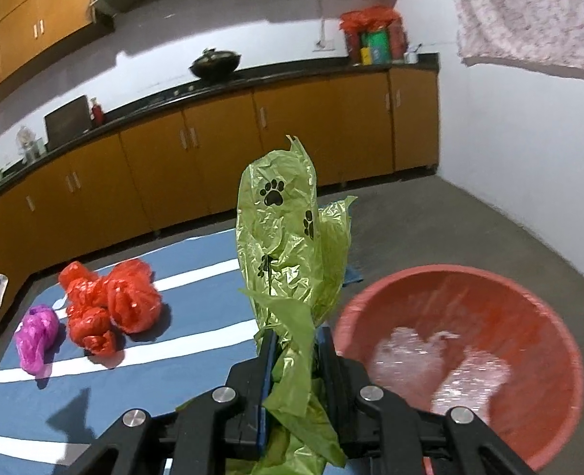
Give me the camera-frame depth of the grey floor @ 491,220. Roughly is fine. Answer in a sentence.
Measured from the camera, the grey floor @ 491,220 is 1.3 m away.
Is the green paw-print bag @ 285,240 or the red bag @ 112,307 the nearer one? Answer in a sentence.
In this photo, of the green paw-print bag @ 285,240 and the red bag @ 112,307, the one closer to the camera is the green paw-print bag.
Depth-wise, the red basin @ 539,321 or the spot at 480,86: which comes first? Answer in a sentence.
When the red basin @ 539,321 and the spot at 480,86 are compared by distance to the camera, the closer is the red basin @ 539,321.
